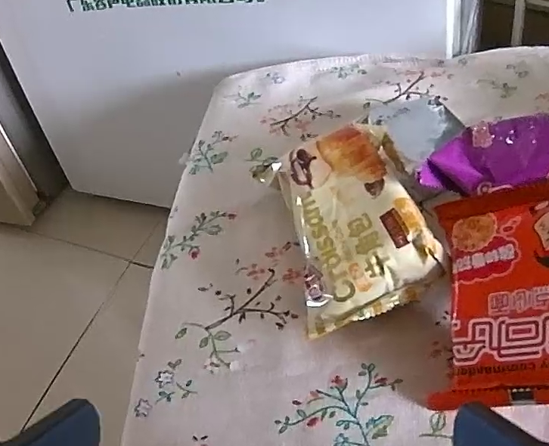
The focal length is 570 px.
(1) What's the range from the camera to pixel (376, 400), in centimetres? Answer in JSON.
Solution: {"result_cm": 24.1}
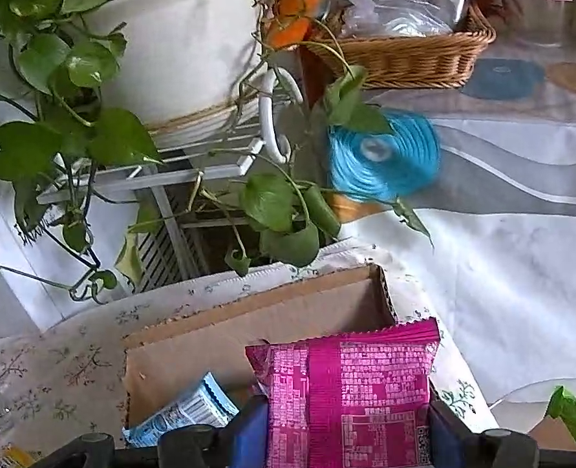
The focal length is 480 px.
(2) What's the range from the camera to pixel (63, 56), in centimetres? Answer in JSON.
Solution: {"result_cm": 32.6}
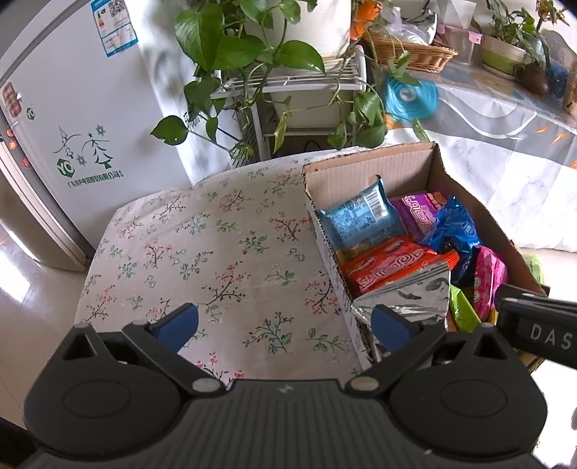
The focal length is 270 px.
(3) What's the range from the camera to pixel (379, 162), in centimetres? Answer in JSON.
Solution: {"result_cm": 31.3}
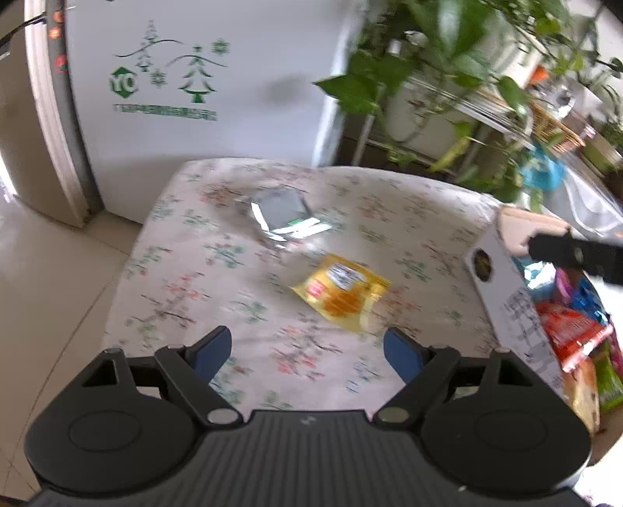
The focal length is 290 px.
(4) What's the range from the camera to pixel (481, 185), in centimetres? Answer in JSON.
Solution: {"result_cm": 38.5}
